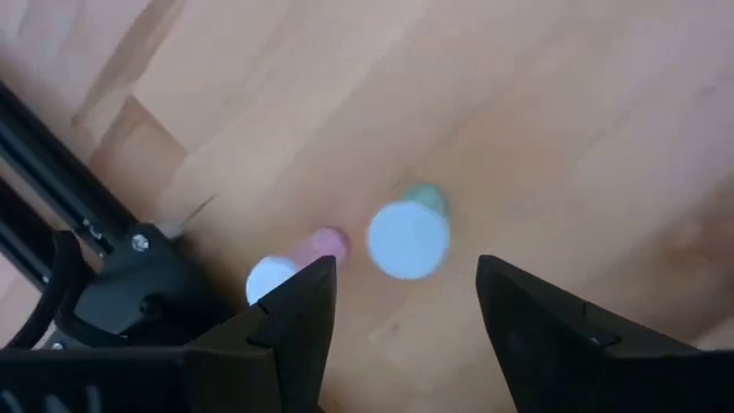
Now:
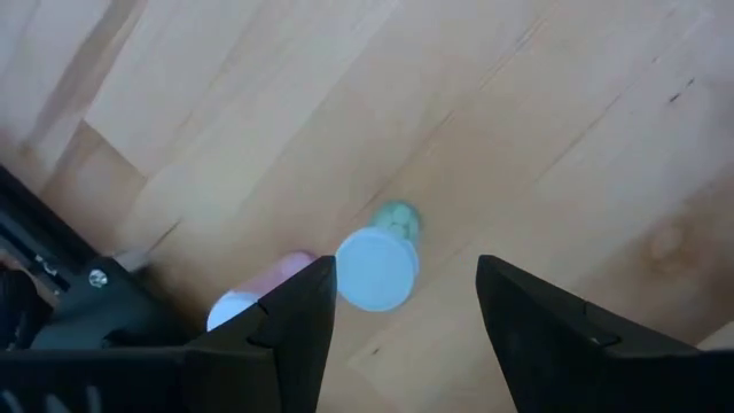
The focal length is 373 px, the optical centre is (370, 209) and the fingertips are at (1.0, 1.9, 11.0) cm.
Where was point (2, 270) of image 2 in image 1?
[51, 232]
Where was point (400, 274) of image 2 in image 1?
[432, 244]
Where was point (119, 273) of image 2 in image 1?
[159, 239]
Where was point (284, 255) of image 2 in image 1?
[316, 229]
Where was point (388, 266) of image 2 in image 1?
[420, 236]
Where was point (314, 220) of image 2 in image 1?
[344, 199]
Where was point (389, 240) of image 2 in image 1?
[423, 212]
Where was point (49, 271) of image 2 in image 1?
[95, 234]
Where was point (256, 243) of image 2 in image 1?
[289, 217]
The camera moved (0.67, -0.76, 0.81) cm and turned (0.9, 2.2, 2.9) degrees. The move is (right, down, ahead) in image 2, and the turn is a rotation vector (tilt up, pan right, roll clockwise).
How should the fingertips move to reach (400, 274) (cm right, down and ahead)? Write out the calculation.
Match in image 1: (432, 244)
Lens distortion: small
Corrected for the turn = (432, 244) rotated by (-0.9, -2.2, -2.9) degrees = (419, 247)
Parallax in y = 247 − 274 = -27 px
Pixels from centre = 247 − 209 = 38 px
Depth = (focal length × move down − pixels from centre × move ahead) ÷ parallax = (373 × (-0.76) − 38 × 0.81) ÷ (-27) = (-283.48 − 30.78) ÷ (-27) = -314.26 ÷ (-27) = 11.6 cm
Right of the camera = (x − centre x) × depth ÷ focal length = (400 − 370) × 11.6 ÷ 373 = 0.9 cm
Down from the camera = (y − centre y) × depth ÷ focal length = (274 − 209) × 11.6 ÷ 373 = 2.0 cm
Offset = (right, down, depth) − fingertips = (0.9, 2.0, 11.6) − (1.0, 1.9, 11.0) = (-0.1, 0.1, 0.6) cm
Would closing now pinch that exact spot? maybe
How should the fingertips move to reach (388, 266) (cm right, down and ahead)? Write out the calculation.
Match in image 1: (420, 236)
Lens distortion: small
Corrected for the turn = (420, 236) rotated by (-0.9, -2.2, -2.9) degrees = (407, 240)
Parallax in y = 240 − 266 = -26 px
Pixels from centre = 240 − 209 = 31 px
Depth = (focal length × move down − pixels from centre × move ahead) ÷ parallax = (373 × (-0.76) − 31 × 0.81) ÷ (-26) = (-283.48 − 25.11) ÷ (-26) = -308.59 ÷ (-26) = 11.9 cm
Right of the camera = (x − centre x) × depth ÷ focal length = (388 − 370) × 11.9 ÷ 373 = 0.6 cm
Down from the camera = (y − centre y) × depth ÷ focal length = (266 − 209) × 11.9 ÷ 373 = 1.8 cm
Offset = (right, down, depth) − fingertips = (0.6, 1.8, 11.9) − (1.0, 1.9, 11.0) = (-0.4, -0.1, 0.9) cm
Would closing now pinch that exact spot? maybe
